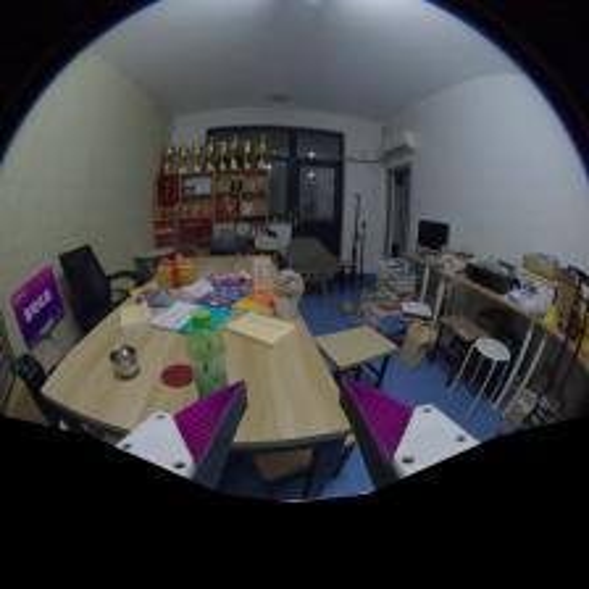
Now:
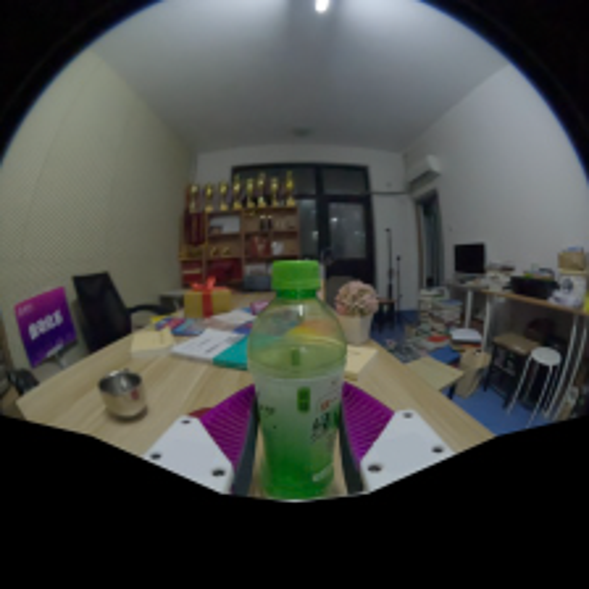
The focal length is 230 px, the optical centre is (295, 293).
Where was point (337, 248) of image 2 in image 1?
[305, 209]
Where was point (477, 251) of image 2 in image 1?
[440, 230]
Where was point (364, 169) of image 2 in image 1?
[340, 135]
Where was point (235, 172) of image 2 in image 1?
[210, 133]
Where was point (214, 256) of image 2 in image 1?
[185, 216]
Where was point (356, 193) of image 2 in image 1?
[329, 158]
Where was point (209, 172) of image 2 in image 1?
[184, 134]
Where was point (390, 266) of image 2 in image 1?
[356, 231]
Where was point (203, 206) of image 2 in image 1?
[177, 168]
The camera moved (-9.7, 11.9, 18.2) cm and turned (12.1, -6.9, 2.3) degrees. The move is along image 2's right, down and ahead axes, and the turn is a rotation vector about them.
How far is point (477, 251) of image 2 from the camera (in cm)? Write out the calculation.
Same point in image 1: (440, 230)
Lens distortion: too large to triangulate
Depth by eye ≈ 191.8 cm
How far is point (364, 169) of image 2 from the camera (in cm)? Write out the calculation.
Same point in image 1: (340, 135)
Lens distortion: too large to triangulate
Depth by eye ≈ 340.7 cm
